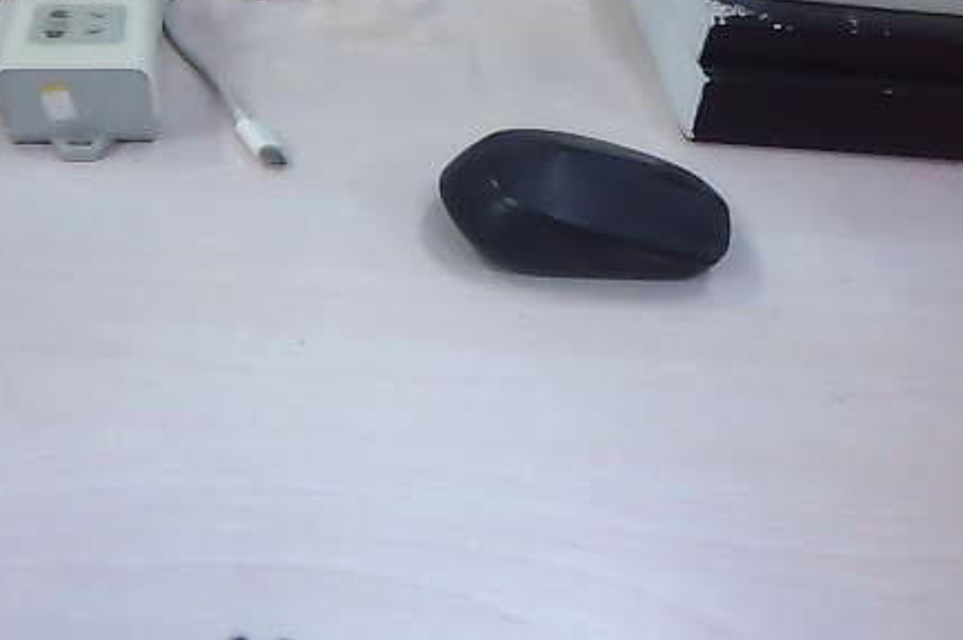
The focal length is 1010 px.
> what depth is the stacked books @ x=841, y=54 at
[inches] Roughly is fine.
16 in
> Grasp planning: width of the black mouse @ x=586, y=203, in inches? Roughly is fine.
2 in
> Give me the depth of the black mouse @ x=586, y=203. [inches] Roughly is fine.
13 in
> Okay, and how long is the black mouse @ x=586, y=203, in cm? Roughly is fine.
10 cm
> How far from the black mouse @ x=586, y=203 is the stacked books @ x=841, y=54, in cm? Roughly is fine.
16 cm
